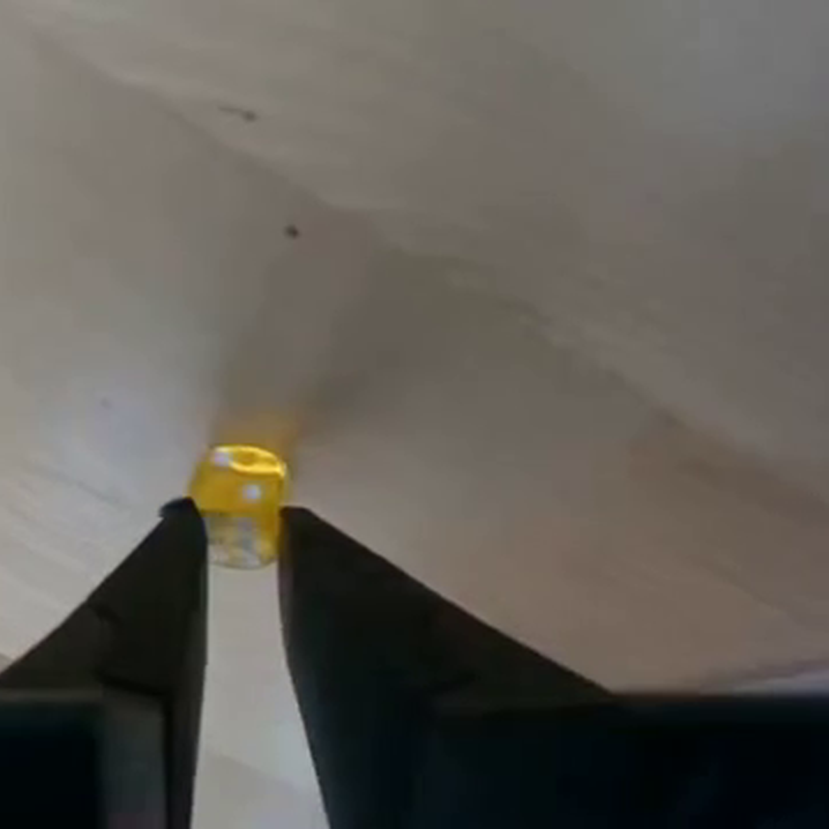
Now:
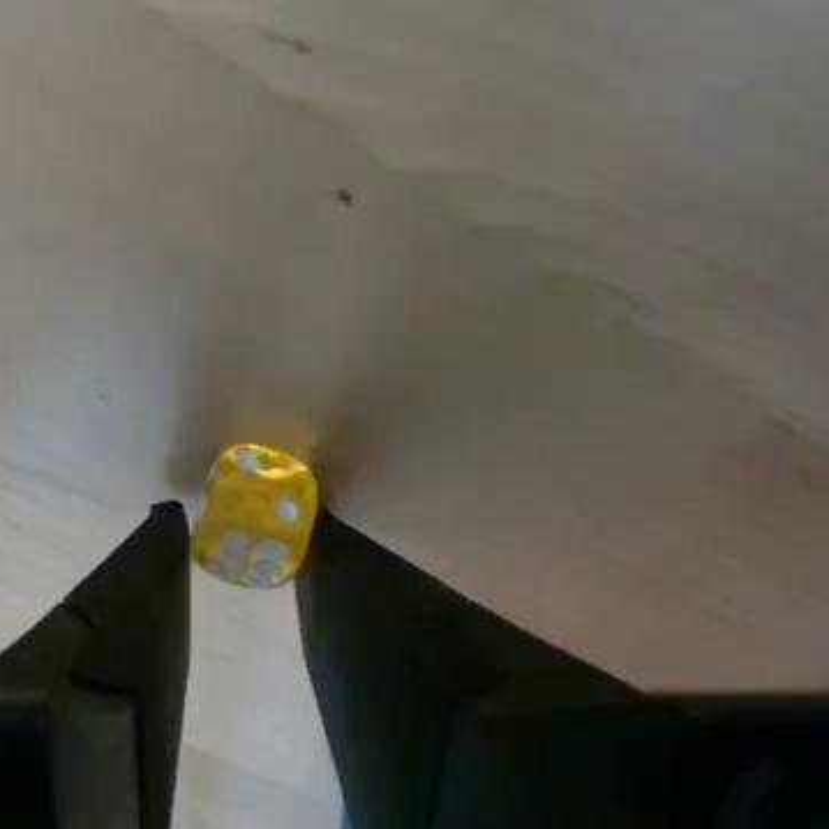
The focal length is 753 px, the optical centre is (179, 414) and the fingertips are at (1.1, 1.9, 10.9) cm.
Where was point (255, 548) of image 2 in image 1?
[233, 531]
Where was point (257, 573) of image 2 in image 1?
[235, 553]
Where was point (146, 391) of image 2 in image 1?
[145, 400]
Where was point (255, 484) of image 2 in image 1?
[232, 477]
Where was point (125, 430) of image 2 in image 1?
[127, 434]
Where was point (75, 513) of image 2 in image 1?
[83, 509]
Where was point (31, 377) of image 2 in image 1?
[45, 388]
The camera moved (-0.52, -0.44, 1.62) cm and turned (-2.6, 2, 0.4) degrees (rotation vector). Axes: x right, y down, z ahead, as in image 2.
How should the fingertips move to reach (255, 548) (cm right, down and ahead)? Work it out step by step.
In image 1: (233, 531)
Lens distortion: small
Corrected for the turn = (233, 531) rotated by (2.6, -2, -0.4) degrees = (207, 496)
Shift in y = 496 − 548 = -52 px
Pixels from centre = 496 − 414 = 82 px
Depth = (focal length × move down − pixels from centre × move ahead) / shift = (753 × (-0.44) − 82 × 1.62) / (-52) = (-331.32 − 132.84) / (-52) = -464.16 / (-52) = 8.9 cm
Right of the camera = (x − centre x) × depth / focal length = (255 − 179) × 8.9 / 753 = 0.9 cm
Down from the camera = (y − centre y) × depth / focal length = (548 − 414) × 8.9 / 753 = 1.6 cm
From the fingertips = (right, down, depth) − fingertips = (0.9, 1.6, 8.9) − (1.1, 1.9, 10.9) = (-0.2, -0.3, -2.0) cm
Between the fingers? yes
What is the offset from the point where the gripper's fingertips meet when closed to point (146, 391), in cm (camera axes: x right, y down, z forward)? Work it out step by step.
In image 1: (145, 400)
Lens distortion: small
Corrected for the turn = (145, 400) rotated by (2.6, -2, -0.4) degrees = (118, 366)
Shift in x = 118 − 146 = -28 px
Pixels from centre = 118 − 179 = -61 px
Depth = (focal length × move right − pixels from centre × move ahead) / shift = (753 × (-0.52) − (-61) × 1.62) / (-28) = (-391.56 − (-98.82)) / (-28) = -292.74 / (-28) = 10.5 cm
Right of the camera = (x − centre x) × depth / focal length = (146 − 179) × 10.5 / 753 = -0.5 cm
Down from the camera = (y − centre y) × depth / focal length = (391 − 414) × 10.5 / 753 = -0.3 cm
From the fingertips = (right, down, depth) − fingertips = (-0.5, -0.3, 10.5) − (1.1, 1.9, 10.9) = (-1.6, -2.2, -0.4) cm
Between the fingers? no
